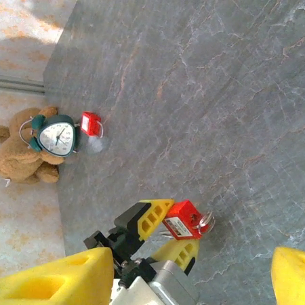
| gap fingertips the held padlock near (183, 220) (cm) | 18.0 |
